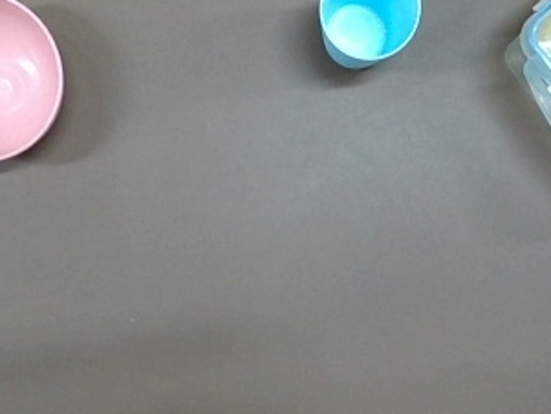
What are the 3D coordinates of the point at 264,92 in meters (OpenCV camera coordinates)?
(-0.010, -0.098, 0.635)

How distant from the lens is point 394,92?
0.637 meters

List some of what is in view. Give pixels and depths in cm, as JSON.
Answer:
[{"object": "blue cup", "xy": [370, 11], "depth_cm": 62.5}]

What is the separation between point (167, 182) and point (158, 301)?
106mm

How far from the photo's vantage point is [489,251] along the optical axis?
63.5cm

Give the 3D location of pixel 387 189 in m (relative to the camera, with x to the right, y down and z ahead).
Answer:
(0.098, -0.014, 0.635)

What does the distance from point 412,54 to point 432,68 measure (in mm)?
22

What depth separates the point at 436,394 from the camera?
0.631 m

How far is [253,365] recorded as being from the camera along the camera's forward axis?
62.9 cm

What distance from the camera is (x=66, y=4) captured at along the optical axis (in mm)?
633

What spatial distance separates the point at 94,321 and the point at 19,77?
219 mm

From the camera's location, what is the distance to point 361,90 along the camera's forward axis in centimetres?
63.6

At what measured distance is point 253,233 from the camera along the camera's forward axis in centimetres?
63.2

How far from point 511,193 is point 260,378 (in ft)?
0.910

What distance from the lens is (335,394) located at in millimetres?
630
